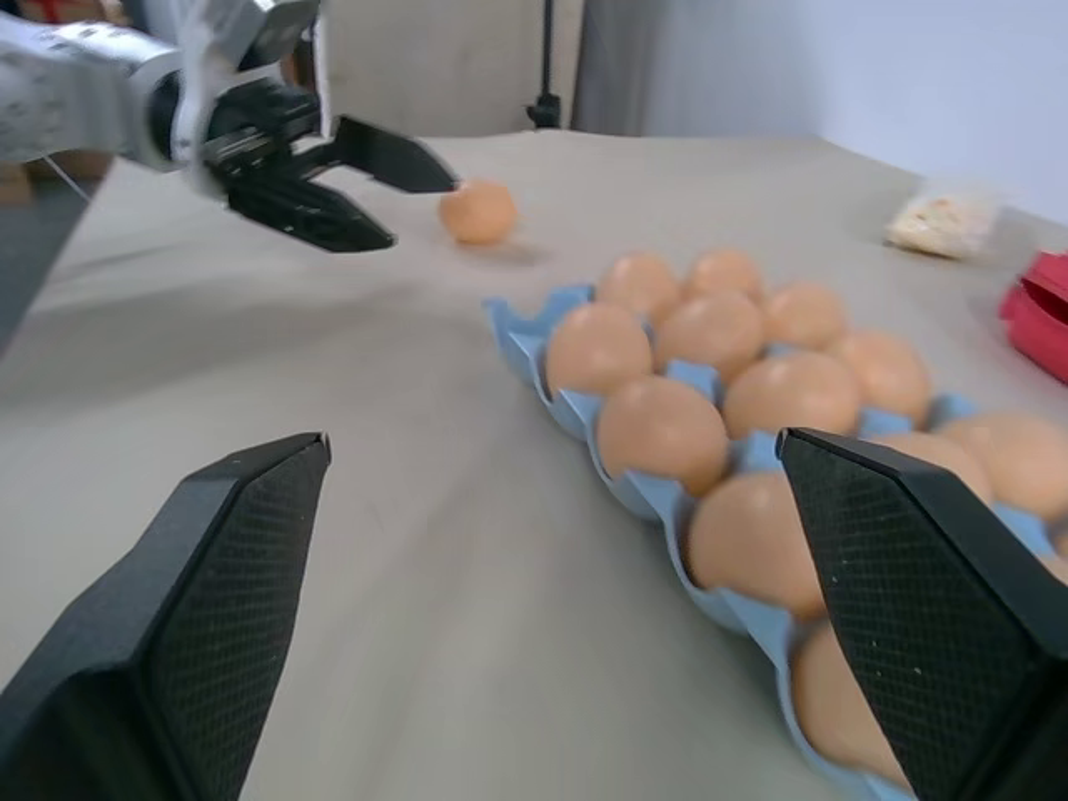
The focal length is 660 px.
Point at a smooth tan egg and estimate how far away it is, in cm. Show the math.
Pixel: (803, 387)
Opposite edges: (727, 396), (859, 390)
Apparent size = sqrt((859 - 727)^2 + (396 - 390)^2) = 132 px
Physical size: about 4.3 cm
Distance = focal length * physical size / apparent size = 660 * 4.3 / 132 = 21.5 cm
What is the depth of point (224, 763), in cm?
6.6
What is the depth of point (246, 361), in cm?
29.5
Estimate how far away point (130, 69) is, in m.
0.299
